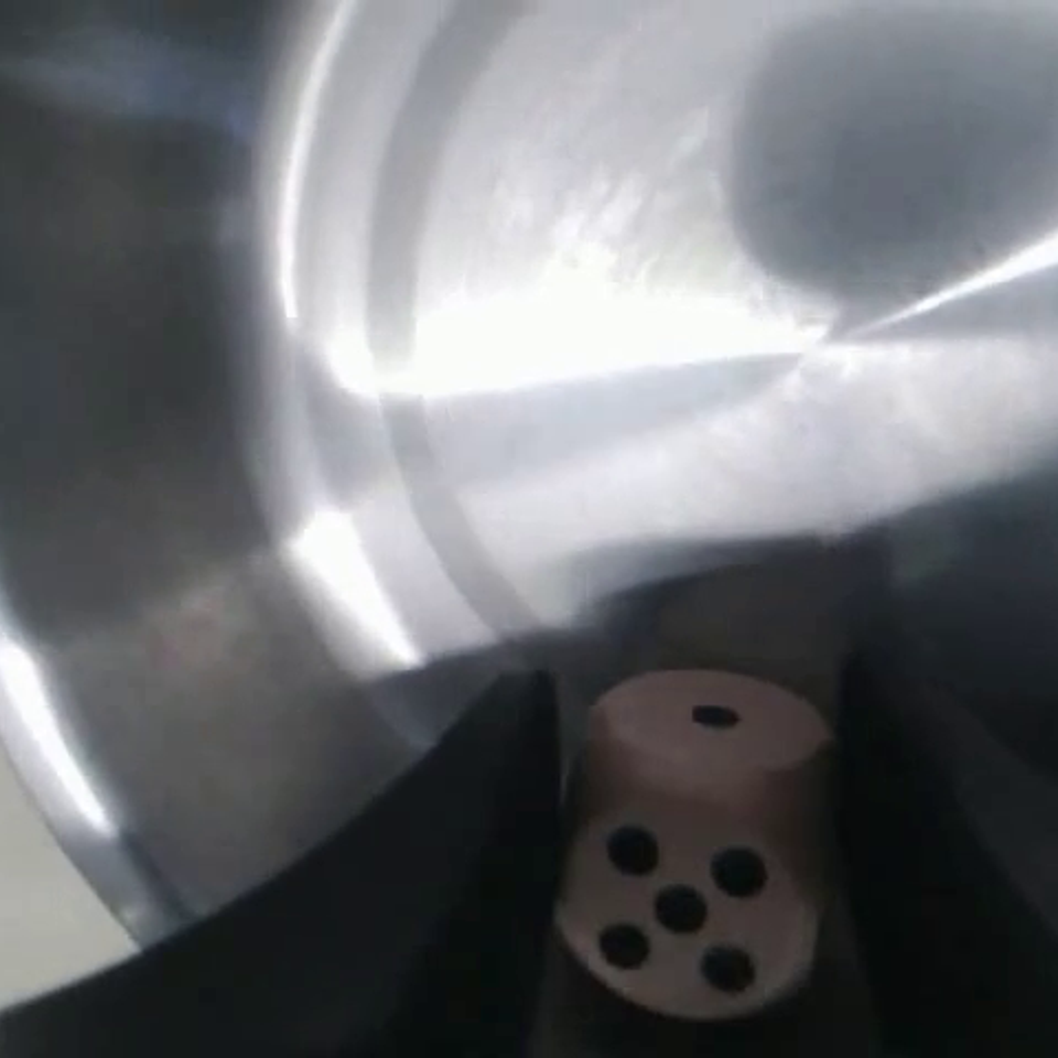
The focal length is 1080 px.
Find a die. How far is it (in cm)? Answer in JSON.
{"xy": [693, 893], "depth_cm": 11.5}
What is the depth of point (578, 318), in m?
0.14
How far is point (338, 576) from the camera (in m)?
0.15
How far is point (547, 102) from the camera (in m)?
0.13
